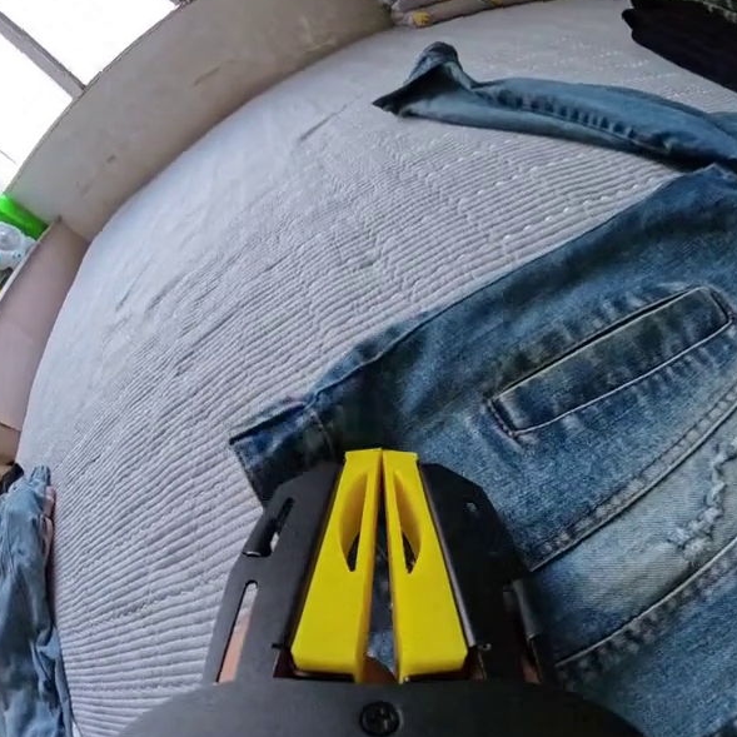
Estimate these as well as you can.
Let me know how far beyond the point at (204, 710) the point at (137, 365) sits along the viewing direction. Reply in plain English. The point at (137, 365) is farther by 38.3cm.
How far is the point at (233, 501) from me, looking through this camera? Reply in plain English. About 22.6cm from the camera.
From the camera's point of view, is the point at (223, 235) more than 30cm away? yes
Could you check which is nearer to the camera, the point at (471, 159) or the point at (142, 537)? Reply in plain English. The nearer one is the point at (142, 537).
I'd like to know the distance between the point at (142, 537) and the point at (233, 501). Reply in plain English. That's roughly 12.8cm.
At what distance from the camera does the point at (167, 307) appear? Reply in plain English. Somewhere near 45.7cm.
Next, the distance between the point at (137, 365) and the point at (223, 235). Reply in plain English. I'd say 22.0cm.
